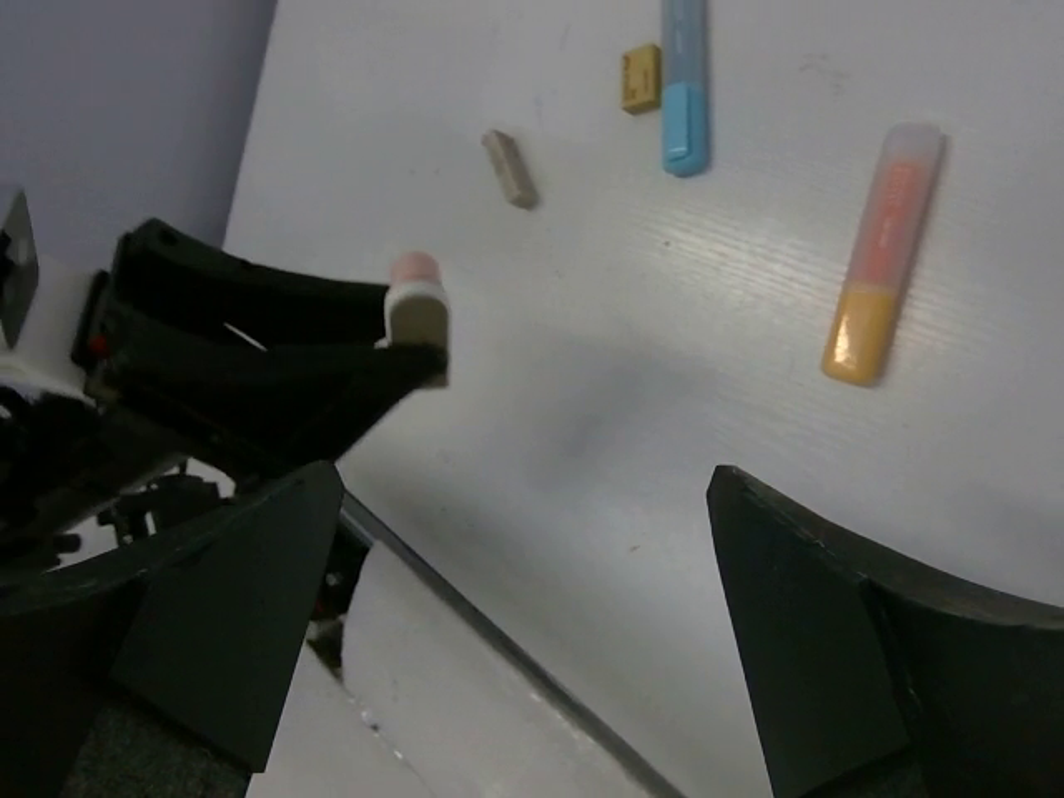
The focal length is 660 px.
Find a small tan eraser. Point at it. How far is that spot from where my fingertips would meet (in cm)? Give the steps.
Where the fingertips would meet: pixel (520, 478), depth ~ 14.9 cm
Small tan eraser: pixel (504, 153), depth ~ 42.7 cm
Forward = object depth - fingertip depth = 42.7 - 14.9 = 27.8 cm
Right of the fingertips ~ -2.2 cm
Down from the fingertips ~ -17.7 cm
Total distance = sqrt(forward**2 + right**2 + down**2) = sqrt(27.8**2 + (-2.2)**2 + (-17.7)**2) = 33.0 cm
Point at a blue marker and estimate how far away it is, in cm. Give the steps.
Location: (685, 29)
Edge pixels: (665, 88), (707, 88)
Apparent size = 707 - 665 = 42 px
True size ~ 2.2 cm
Distance = focal length * true size / apparent size = 660 * 2.2 / 42 = 34.6 cm
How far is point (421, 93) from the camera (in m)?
0.50
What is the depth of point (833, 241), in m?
0.32
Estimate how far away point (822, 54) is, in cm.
31.9
